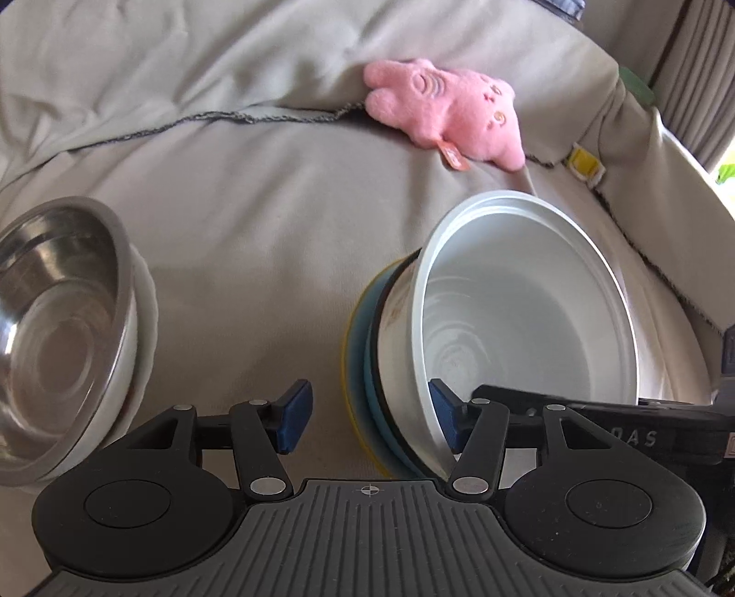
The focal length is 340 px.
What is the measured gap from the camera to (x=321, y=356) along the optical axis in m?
0.219

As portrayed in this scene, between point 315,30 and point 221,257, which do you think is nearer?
point 221,257

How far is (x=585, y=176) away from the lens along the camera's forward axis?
1.788ft

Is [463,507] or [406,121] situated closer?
[463,507]

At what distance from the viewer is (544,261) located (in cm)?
16.9

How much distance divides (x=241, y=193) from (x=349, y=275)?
128 mm

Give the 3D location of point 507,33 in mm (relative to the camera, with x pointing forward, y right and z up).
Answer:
(373, 214, 419)

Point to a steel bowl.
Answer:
[60,331]

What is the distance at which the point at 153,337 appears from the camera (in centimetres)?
16.0

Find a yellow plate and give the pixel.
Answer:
(346, 349)

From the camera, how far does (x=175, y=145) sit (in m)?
0.303

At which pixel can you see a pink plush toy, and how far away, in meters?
(446, 115), 0.376 meters

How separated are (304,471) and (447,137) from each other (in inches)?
16.06

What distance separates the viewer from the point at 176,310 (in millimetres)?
207

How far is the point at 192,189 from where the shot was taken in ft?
0.890

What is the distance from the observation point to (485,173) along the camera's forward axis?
1.340 feet

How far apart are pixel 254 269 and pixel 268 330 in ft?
0.168

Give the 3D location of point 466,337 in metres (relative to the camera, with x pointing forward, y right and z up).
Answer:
(0.187, 0.055, -0.018)

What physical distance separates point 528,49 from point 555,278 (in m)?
0.490

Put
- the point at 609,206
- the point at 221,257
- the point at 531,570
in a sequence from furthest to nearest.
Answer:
the point at 609,206
the point at 221,257
the point at 531,570

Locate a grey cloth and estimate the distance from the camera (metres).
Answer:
[253, 221], 0.265 metres
